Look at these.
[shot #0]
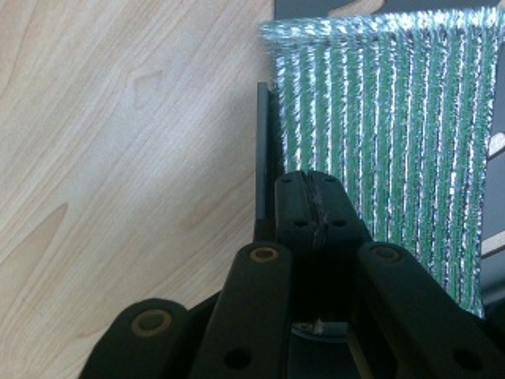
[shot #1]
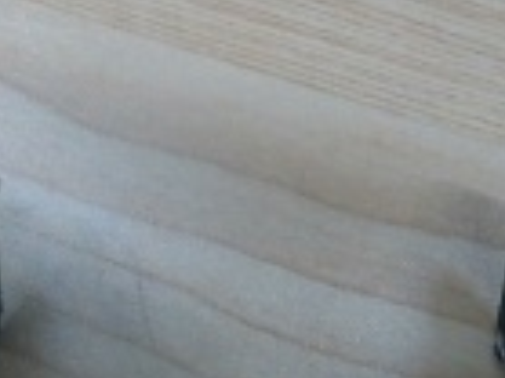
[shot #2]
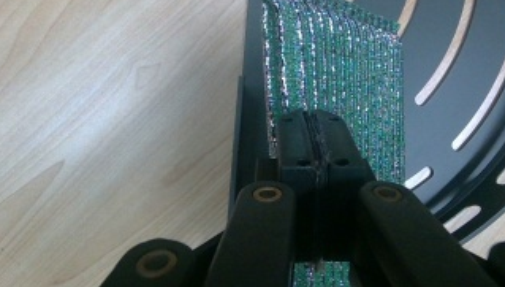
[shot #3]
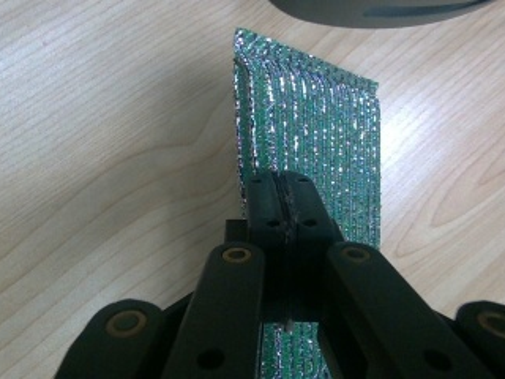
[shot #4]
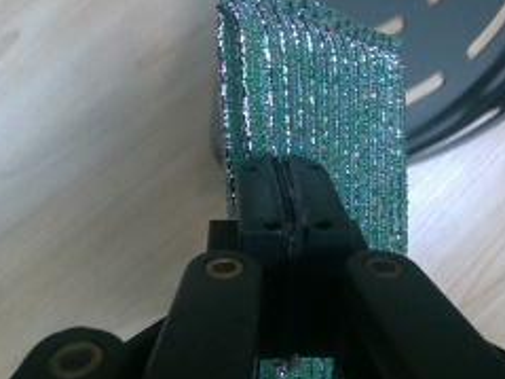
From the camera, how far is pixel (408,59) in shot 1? approx. 176 mm
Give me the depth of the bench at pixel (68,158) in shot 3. approx. 148 mm
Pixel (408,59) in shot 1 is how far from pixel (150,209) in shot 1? approx. 65 mm
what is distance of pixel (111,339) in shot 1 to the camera approx. 145 mm
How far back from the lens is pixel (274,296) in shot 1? approx. 150 mm
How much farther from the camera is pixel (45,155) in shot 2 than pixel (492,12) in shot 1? 38 mm
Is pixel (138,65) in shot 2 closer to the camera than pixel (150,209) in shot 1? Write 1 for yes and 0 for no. 0
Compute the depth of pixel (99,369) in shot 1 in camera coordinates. approx. 142 mm
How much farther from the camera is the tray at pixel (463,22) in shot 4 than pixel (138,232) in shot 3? 114 mm
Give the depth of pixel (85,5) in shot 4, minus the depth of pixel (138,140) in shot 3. 81 mm
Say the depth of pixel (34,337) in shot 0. approx. 201 mm
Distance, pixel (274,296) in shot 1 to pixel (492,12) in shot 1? approx. 84 mm
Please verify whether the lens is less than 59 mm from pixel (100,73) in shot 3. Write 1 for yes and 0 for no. 0
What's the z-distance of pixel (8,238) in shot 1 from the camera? approx. 154 mm
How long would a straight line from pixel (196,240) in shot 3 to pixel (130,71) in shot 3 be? approx. 83 mm
